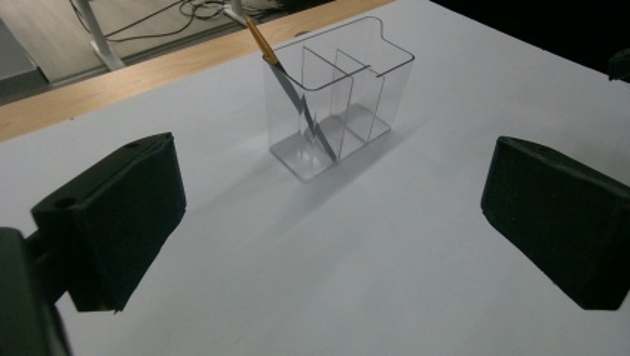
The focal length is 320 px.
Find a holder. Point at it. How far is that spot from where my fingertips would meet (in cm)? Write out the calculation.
Where the fingertips would meet: pixel (329, 164), depth ≈ 10.8 cm
Holder: pixel (338, 101), depth ≈ 24.8 cm
Ahead = object depth - fingertip depth = 24.8 - 10.8 = 14.0 cm
Right of the fingertips ≈ 1.3 cm
Down from the fingertips ≈ -5.4 cm
Straight-line distance = √(ahead² + right² + down²) = √(14.0² + 1.3² + (-5.4)²) = 15.1 cm
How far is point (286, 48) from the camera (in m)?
0.26
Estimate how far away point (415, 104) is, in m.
0.39
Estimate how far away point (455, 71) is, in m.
0.44
